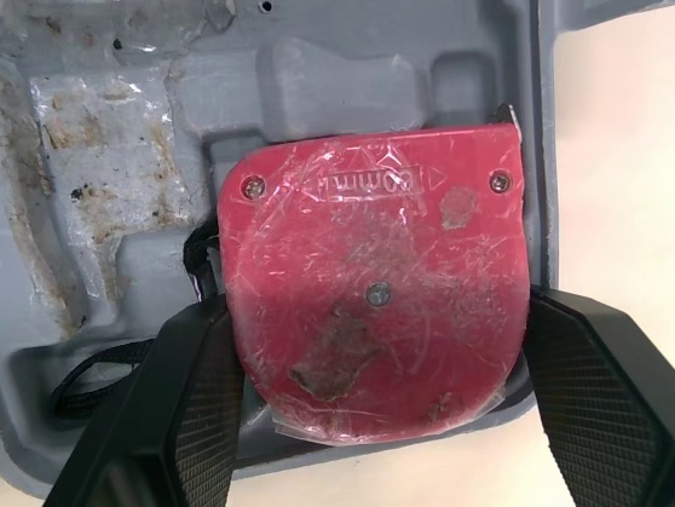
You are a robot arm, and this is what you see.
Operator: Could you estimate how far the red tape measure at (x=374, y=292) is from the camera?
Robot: 8.4 centimetres.
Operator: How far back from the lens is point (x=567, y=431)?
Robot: 7.9 centimetres.
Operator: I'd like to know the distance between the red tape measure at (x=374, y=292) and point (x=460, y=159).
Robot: 2.8 centimetres.
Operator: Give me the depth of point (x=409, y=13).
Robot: 9.4 centimetres.
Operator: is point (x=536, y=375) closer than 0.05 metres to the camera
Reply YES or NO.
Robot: NO.
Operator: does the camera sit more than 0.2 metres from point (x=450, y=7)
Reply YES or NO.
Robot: NO.
